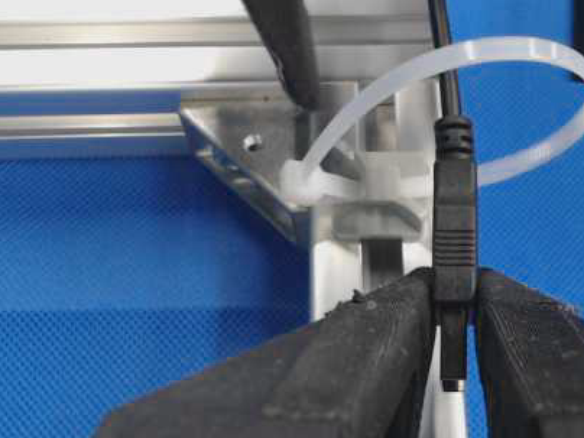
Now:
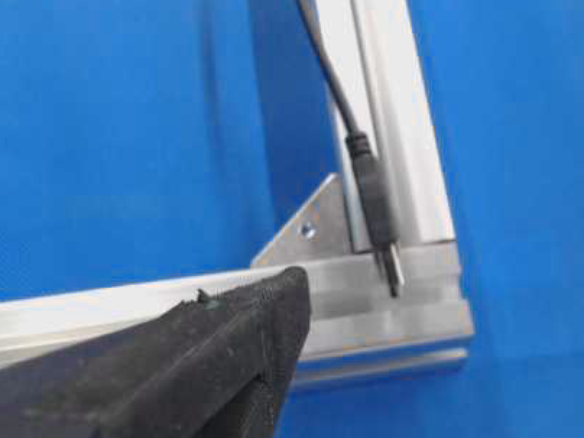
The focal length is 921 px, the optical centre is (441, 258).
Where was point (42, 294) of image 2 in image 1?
out of view
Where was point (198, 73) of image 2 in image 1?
out of view
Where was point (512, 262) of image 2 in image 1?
out of view
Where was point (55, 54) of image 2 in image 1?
out of view
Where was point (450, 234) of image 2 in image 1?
out of view
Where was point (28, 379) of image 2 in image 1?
on the gripper
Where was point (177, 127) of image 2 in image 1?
out of view
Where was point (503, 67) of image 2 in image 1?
out of view
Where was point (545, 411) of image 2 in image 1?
out of view
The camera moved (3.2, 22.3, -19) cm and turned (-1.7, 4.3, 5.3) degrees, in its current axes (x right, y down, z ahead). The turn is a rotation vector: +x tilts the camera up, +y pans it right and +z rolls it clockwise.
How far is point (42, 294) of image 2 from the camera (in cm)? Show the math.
Same point in image 1: out of view, so can't triangulate
Depth ≈ 26.7 cm
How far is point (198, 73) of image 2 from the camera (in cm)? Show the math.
Same point in image 1: out of view, so can't triangulate
Depth ≈ 30.7 cm
